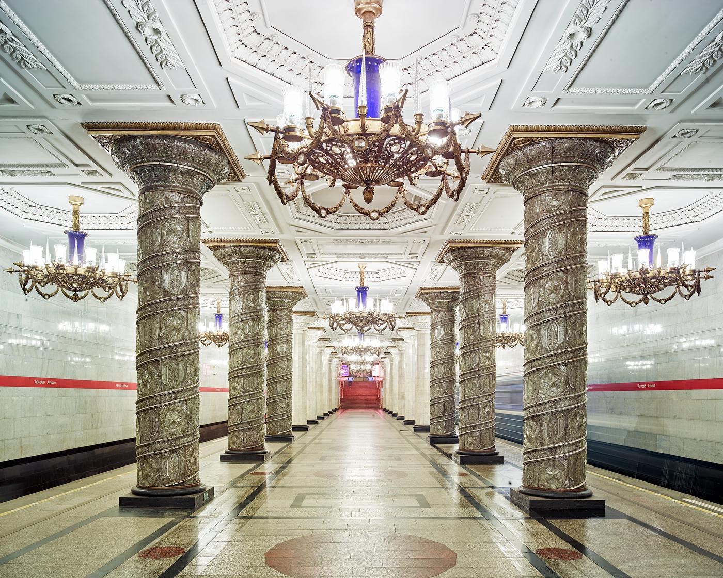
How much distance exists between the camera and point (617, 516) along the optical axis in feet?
20.2

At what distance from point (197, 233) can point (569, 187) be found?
14.5ft

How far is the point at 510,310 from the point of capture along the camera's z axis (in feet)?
69.1

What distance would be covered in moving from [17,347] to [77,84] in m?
6.78

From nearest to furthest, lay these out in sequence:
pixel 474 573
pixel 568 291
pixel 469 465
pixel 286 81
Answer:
pixel 474 573
pixel 286 81
pixel 568 291
pixel 469 465

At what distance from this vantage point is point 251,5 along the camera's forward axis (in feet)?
14.5

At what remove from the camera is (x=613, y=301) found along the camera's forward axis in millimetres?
8867

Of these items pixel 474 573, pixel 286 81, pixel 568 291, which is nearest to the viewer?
pixel 474 573

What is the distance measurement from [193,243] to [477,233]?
545cm

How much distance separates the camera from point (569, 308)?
6172 mm

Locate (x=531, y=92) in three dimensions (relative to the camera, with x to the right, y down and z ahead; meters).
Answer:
(1.65, -1.91, 5.37)

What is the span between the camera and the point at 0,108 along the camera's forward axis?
18.1 feet

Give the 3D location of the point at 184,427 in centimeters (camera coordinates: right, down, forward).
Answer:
(-203, 158, 633)

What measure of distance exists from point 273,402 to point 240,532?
9779 mm

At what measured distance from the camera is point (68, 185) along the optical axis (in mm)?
7895

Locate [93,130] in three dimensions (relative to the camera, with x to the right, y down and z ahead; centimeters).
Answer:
(-291, -172, 598)

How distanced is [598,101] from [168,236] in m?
4.86

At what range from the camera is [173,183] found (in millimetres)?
6434

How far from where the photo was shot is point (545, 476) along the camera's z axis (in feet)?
20.3

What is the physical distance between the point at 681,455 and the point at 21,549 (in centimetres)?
1109

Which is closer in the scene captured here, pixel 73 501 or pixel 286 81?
pixel 286 81

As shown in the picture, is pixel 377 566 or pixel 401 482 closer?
pixel 377 566
